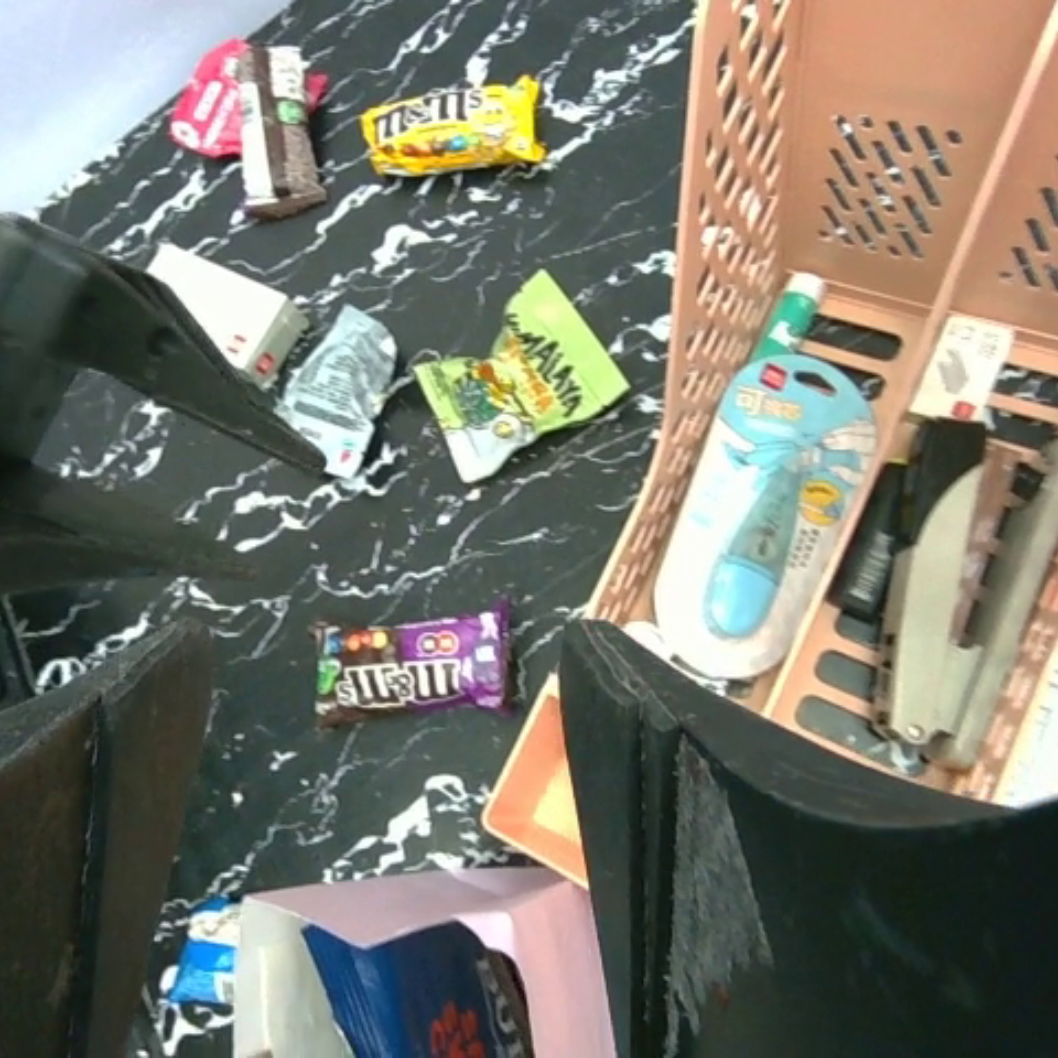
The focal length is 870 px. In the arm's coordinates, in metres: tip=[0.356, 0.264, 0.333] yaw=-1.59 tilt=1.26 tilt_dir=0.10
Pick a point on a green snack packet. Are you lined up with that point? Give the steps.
Green snack packet: at (552, 375)
Going straight down, the gripper lands at: (619, 782)
Gap right in the picture ≈ -0.017 m
Gap up in the picture ≈ 0.219 m
Picture right, in the arm's axes = (cos(yaw), sin(yaw)) = (cos(-1.59), sin(-1.59)) = (-0.019, -1.000)
Picture up, in the arm's axes = (-sin(yaw), cos(yaw)) = (1.000, -0.019)
Move = gap right × picture right + gap up × picture up = -0.017 × (-0.019, -1.000) + 0.219 × (1.000, -0.019) = (0.219, 0.013) m
Goal = tip + move = (0.356, 0.264) + (0.219, 0.013) = (0.575, 0.277) m
Length of the move = √(0.219² + 0.013²) = 0.219 m
Lined up (within 0.02 m)? 0.219 ≥ 0.02, so no
